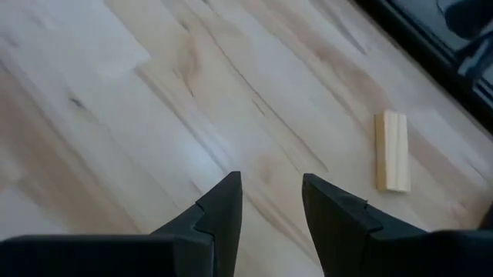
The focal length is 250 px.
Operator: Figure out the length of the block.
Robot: Maybe 8 cm.
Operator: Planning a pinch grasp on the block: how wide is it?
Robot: Somewhere near 3 cm.
